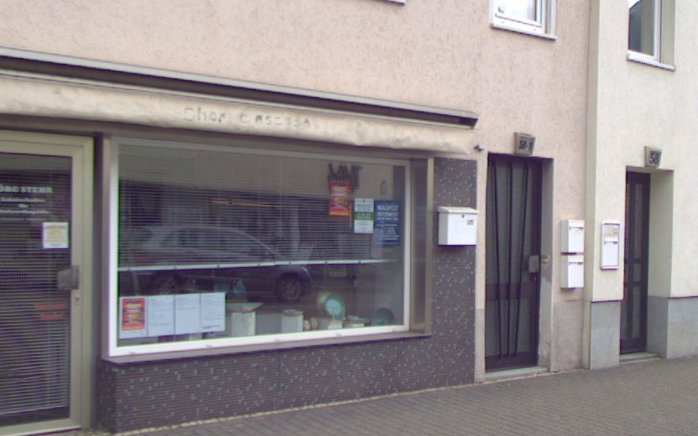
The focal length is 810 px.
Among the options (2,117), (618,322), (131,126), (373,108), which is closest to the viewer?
(2,117)

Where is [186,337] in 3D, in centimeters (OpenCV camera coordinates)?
(-124, 89, 628)

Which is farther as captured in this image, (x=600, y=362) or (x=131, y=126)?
(x=600, y=362)

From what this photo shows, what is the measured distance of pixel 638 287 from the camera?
31.4ft

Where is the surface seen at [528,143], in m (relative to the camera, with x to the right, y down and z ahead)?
(1.79, -0.71, 7.99)

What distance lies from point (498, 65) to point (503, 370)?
2902mm

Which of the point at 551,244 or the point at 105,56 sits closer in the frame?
the point at 105,56

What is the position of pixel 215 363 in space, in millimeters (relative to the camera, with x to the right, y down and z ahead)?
(-1009, 1065, 6184)

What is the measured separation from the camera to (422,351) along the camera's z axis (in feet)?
24.2

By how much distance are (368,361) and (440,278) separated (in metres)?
1.07

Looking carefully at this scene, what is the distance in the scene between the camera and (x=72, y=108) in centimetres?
536

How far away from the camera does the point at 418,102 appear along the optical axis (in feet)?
22.7

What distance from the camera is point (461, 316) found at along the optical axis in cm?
761

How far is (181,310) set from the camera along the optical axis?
632cm

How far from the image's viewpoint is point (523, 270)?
8.36 meters

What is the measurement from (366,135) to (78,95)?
2.33 metres

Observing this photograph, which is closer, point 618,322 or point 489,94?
point 489,94

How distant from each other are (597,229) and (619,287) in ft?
2.37

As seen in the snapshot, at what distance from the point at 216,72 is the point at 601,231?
4.66 metres

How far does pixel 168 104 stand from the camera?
571 centimetres

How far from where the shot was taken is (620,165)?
8.87 m

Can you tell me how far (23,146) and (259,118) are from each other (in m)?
1.65

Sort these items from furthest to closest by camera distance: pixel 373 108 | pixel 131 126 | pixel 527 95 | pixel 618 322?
1. pixel 618 322
2. pixel 527 95
3. pixel 373 108
4. pixel 131 126
